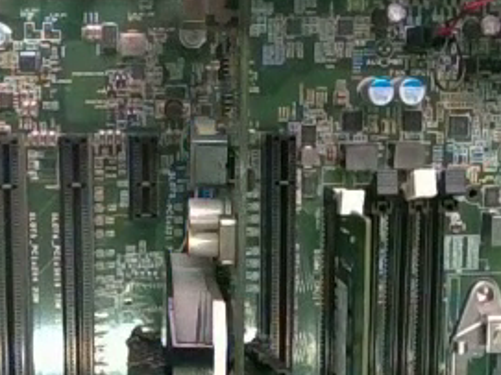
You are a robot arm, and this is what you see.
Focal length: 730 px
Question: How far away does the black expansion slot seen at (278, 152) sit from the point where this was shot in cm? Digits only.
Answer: 22.1

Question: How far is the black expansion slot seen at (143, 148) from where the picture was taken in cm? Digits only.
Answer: 21.6

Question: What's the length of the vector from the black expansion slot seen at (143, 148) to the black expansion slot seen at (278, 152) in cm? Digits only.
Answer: 4.1

